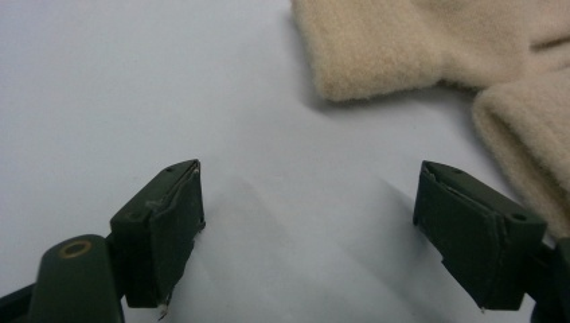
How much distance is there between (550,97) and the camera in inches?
4.14

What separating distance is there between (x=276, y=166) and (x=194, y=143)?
0.036 m

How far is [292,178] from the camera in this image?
0.370ft

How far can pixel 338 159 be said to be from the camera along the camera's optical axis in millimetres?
117

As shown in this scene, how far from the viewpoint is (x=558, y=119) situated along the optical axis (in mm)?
101

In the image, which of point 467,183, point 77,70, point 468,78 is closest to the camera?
point 467,183

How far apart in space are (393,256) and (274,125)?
0.223 feet

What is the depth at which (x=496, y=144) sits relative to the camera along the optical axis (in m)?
0.113

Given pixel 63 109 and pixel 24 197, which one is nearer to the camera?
pixel 24 197

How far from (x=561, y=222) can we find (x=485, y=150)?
3.5 centimetres

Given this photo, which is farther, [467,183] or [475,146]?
[475,146]

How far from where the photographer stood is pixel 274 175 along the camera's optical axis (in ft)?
0.372

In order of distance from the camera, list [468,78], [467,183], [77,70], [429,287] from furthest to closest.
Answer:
[77,70]
[468,78]
[429,287]
[467,183]

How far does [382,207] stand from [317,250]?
2.9 cm

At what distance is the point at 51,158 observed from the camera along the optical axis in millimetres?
117

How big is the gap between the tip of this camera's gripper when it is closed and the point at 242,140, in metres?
0.031

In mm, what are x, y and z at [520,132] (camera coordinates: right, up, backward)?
(85, 10, -104)

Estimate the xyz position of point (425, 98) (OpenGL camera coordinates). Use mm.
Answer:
(65, 29, -134)

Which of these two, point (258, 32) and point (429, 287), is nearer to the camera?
point (429, 287)

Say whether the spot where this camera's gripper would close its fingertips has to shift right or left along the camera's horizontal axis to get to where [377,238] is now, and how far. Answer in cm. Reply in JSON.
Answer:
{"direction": "right", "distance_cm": 2.3}

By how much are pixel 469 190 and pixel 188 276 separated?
0.280ft

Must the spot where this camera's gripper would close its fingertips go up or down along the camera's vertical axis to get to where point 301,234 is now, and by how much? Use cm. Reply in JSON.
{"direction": "down", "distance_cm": 1.9}

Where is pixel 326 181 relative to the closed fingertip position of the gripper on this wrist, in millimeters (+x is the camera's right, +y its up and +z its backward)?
(7, -1, 0)

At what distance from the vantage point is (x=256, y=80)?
138mm

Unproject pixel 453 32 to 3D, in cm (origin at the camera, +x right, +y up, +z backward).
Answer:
(7.3, 5.5, -12.5)

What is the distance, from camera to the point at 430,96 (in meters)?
0.135

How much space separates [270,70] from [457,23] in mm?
85
